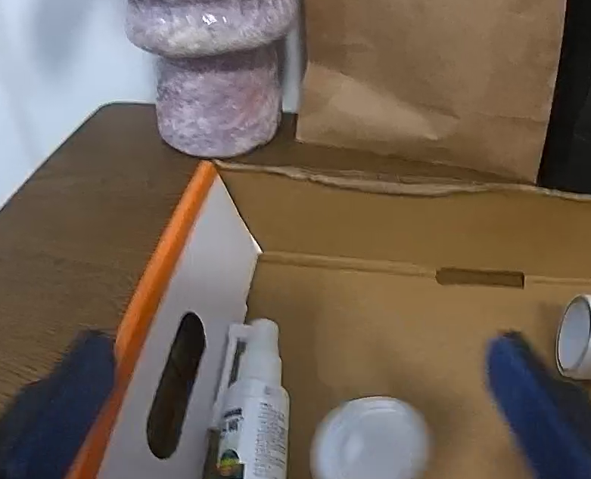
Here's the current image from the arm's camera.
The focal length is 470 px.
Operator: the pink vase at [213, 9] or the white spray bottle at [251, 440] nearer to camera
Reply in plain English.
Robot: the white spray bottle
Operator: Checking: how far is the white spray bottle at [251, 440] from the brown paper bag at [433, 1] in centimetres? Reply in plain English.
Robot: It comes to 29.8 cm.
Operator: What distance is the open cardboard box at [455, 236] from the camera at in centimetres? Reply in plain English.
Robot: About 25.3 cm from the camera.
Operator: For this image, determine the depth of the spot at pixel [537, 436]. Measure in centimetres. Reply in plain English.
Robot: That's 7.7 cm.
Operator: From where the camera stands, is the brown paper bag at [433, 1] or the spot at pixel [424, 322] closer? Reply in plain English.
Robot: That would be the spot at pixel [424, 322].
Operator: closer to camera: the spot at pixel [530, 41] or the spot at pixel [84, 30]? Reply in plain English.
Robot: It's the spot at pixel [530, 41].
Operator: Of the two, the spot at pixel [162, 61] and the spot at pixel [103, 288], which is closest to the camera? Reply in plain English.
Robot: The spot at pixel [103, 288] sits closer.
